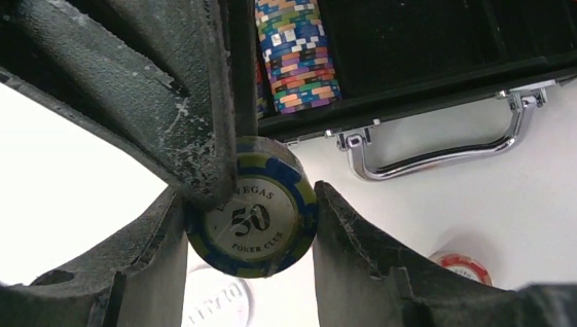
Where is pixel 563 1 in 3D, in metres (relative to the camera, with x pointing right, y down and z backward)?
(0.166, -0.099, -0.273)

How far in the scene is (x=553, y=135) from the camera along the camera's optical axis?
29.3 cm

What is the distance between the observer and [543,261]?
286 mm

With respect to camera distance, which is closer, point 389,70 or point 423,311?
point 423,311

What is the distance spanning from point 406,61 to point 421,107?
0.146 ft

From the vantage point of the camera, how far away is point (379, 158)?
0.951 ft

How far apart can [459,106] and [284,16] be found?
0.423 ft

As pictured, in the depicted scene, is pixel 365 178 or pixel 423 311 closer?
pixel 423 311

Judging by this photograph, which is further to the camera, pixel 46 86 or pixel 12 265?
pixel 12 265

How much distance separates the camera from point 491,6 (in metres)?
0.274

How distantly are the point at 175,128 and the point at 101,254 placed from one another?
0.038m

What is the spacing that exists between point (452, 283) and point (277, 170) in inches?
2.52

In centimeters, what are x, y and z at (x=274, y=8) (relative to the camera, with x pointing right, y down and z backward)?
(-0.9, -9.0, -25.4)

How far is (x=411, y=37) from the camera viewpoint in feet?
0.952

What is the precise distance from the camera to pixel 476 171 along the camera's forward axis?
0.291m

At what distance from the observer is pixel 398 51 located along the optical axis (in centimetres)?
28.9

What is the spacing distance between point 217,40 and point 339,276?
0.199 feet

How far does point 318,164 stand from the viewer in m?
0.291

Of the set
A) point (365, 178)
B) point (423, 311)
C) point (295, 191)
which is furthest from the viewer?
point (365, 178)

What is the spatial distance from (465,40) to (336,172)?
11.9cm

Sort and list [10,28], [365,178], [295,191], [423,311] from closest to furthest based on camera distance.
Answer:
1. [423,311]
2. [10,28]
3. [295,191]
4. [365,178]

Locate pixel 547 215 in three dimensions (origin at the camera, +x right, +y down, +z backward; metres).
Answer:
(0.161, 0.032, -0.289)

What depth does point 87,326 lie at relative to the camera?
0.176 ft
